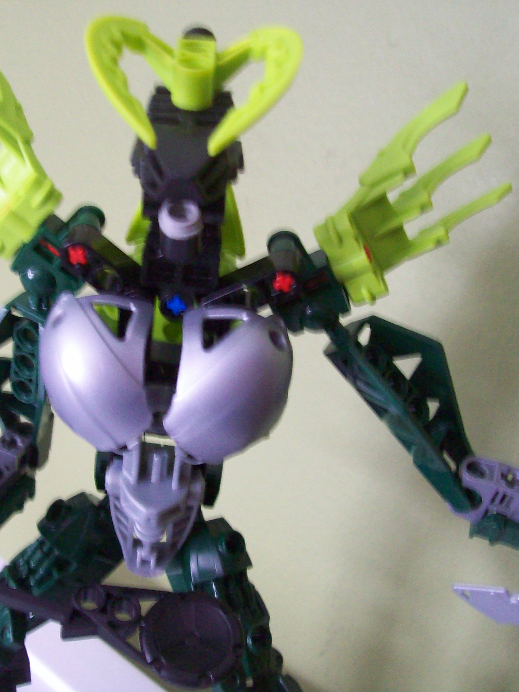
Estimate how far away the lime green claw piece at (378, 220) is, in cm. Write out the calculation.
Opposite edges: (330, 265), (489, 135)
Actual span ≈ 4.5 cm
Span in pixels = √((489 − 330)² + (265 − 135)²) = 205 px
Focal length ≈ 960 px
Distance = focal length × actual span ÷ span in pixels = 960 × 4.5 ÷ 205 = 21.1 cm
